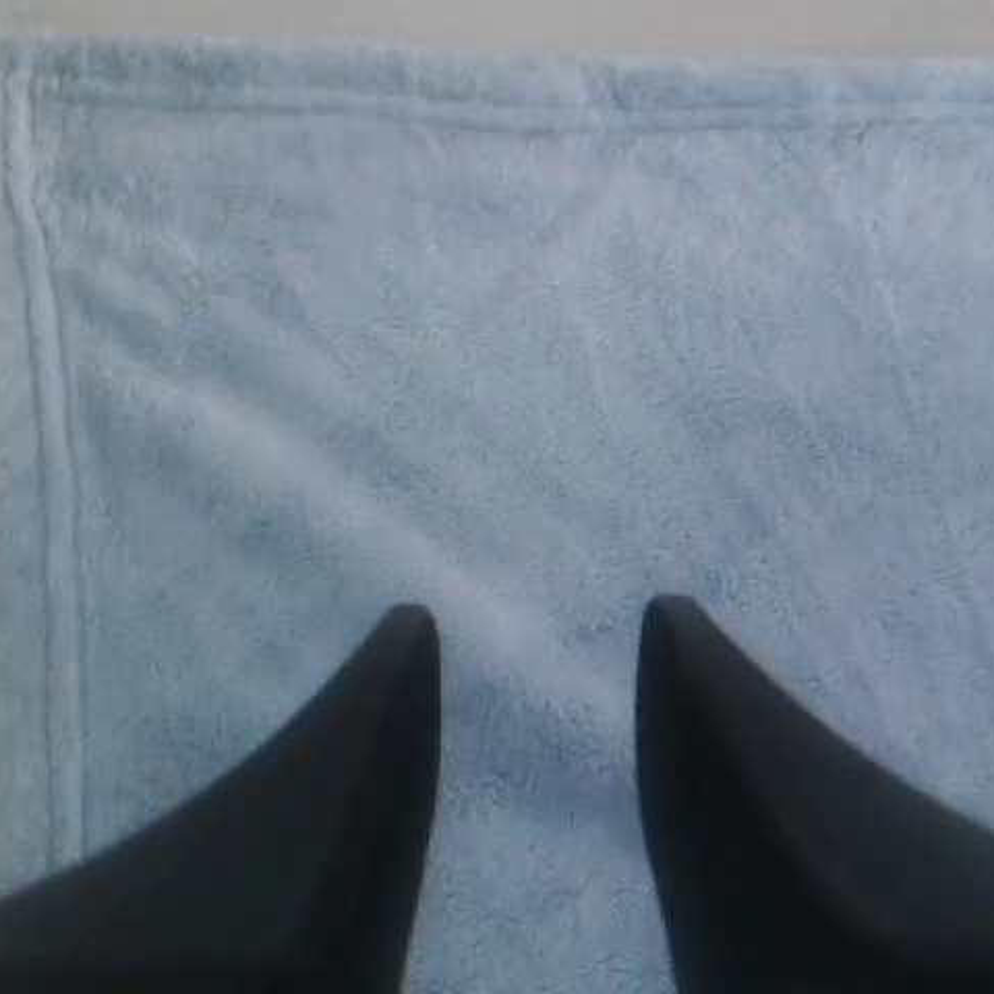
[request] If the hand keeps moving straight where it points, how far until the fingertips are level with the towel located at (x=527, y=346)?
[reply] 17.0 centimetres along the approach axis.
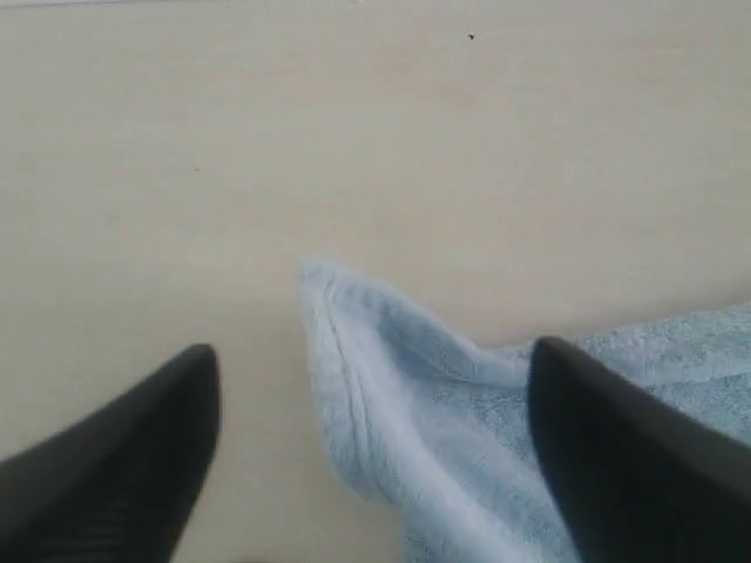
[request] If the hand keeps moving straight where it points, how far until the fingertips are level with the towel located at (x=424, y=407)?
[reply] 15.3 centimetres along the approach axis.
